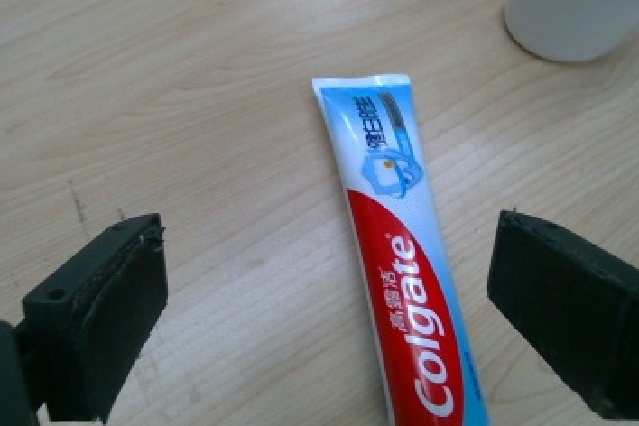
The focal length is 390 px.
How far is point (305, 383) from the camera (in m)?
0.181
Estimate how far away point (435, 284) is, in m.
0.165
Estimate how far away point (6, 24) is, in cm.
27.7
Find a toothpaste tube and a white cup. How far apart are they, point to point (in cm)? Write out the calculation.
Toothpaste tube: at (367, 109), depth ≈ 21.6 cm
White cup: at (569, 26), depth ≈ 21.6 cm
Offset in the image plane ≈ 12.2 cm
Depth offset = 21.6 - 21.6 = 0.0 cm
Distance = sqrt(offset in the image plane^2 + depth offset^2) = sqrt(12.2^2 + 0.0^2) = 12.2 cm
